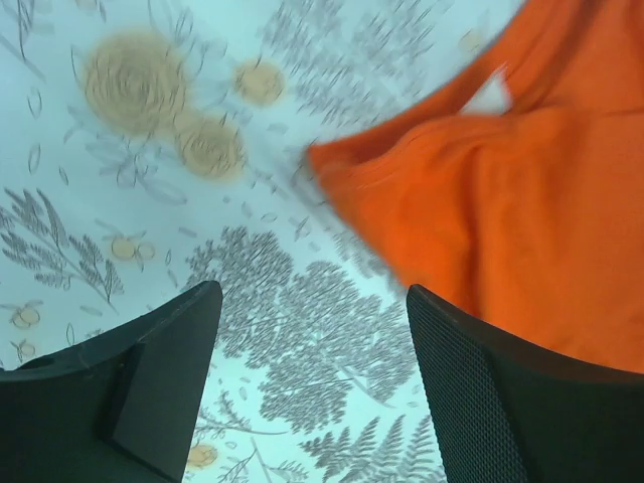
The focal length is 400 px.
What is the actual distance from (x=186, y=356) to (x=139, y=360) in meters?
0.03

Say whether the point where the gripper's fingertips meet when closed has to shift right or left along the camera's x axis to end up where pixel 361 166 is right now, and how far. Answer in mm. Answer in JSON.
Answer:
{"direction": "right", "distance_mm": 23}

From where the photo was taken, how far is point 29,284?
195 millimetres

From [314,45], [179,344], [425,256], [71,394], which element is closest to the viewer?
[71,394]

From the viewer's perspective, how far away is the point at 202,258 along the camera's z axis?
206mm

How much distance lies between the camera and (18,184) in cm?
18.1

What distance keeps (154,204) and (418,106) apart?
14.1cm

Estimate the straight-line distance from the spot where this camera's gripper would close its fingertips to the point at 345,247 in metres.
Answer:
0.07

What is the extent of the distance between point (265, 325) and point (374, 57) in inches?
5.96

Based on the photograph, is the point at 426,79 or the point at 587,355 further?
the point at 587,355

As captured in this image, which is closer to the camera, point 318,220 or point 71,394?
point 71,394

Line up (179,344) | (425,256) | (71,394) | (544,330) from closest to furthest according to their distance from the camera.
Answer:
1. (71,394)
2. (179,344)
3. (425,256)
4. (544,330)

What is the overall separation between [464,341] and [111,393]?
76 millimetres

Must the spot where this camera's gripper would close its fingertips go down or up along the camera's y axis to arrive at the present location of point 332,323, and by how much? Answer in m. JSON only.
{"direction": "down", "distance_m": 0.028}

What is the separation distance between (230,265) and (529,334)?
0.18 m

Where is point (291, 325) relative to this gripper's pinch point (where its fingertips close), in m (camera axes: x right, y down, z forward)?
(-0.012, 0.028, 0.077)

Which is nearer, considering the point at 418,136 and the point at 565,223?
the point at 418,136

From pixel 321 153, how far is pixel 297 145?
1.3 cm

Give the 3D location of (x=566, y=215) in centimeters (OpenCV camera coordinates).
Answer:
(14.3, -1.7, 22.2)

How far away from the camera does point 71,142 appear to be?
0.587 ft

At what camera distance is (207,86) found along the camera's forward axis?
18.1 centimetres

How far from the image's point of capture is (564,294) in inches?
9.20

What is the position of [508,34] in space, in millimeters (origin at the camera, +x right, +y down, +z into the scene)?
(97, -105, 195)

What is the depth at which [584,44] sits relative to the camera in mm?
197

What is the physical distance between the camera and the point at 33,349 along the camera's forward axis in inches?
8.10

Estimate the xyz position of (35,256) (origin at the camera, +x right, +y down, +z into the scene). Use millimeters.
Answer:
(-137, 5, 192)

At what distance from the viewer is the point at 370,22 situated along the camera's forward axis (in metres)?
0.18
